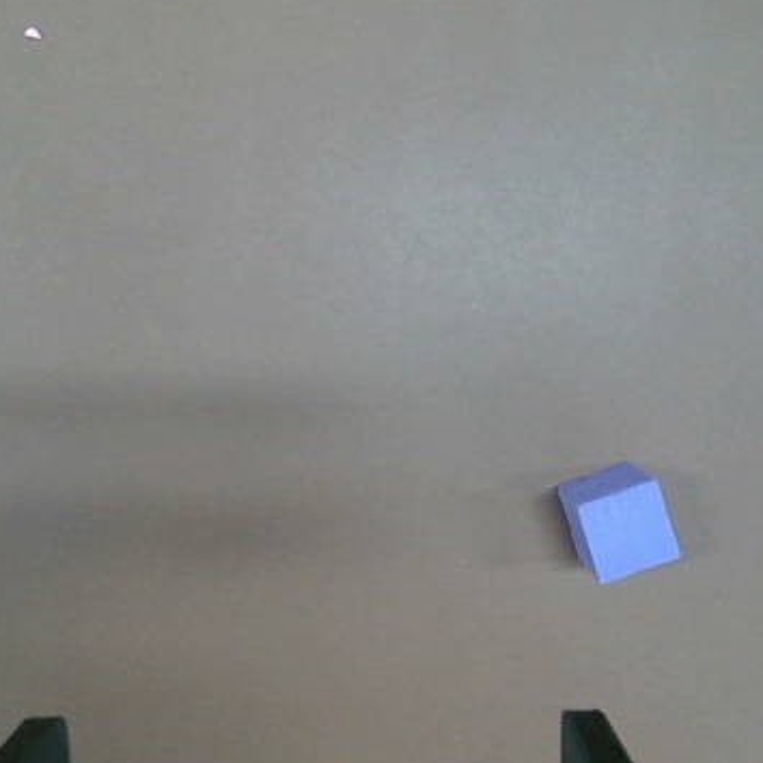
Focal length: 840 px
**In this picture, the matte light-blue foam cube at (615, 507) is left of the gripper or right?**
Easy: right.

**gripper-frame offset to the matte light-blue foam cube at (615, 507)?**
Go 7.0 in to the right, 1.8 in down and 15.6 in forward.

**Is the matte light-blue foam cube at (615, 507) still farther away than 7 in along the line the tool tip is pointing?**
yes

